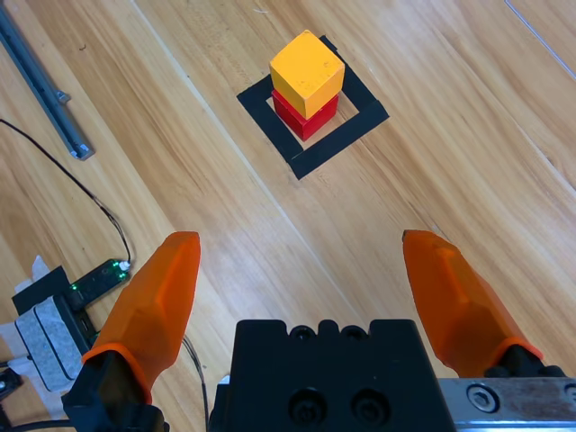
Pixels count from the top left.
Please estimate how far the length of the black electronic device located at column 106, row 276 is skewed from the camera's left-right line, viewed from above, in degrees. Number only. 32
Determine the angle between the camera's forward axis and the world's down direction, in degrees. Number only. 8
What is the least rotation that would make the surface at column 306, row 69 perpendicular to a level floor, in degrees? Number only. 89
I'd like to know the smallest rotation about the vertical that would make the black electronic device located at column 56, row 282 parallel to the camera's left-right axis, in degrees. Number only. 33
